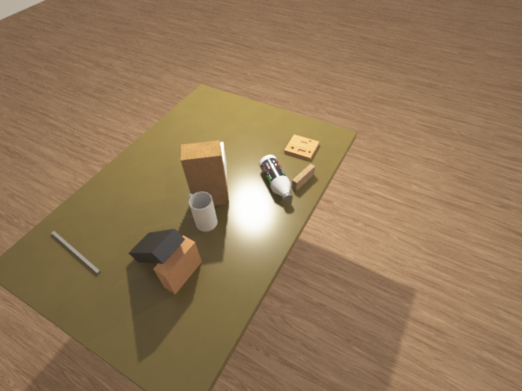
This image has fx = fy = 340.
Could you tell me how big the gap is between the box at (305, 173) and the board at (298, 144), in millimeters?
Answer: 55
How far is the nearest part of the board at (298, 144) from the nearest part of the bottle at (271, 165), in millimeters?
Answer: 74
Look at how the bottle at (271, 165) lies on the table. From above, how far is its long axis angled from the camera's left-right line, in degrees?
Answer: 69
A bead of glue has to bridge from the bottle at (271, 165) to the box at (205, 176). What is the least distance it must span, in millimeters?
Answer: 129
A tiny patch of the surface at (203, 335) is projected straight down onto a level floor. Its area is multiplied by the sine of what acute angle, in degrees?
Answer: 90
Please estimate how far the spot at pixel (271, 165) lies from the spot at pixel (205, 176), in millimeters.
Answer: 239
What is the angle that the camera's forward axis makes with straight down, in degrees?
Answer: 39
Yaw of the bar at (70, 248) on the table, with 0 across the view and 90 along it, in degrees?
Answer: 37
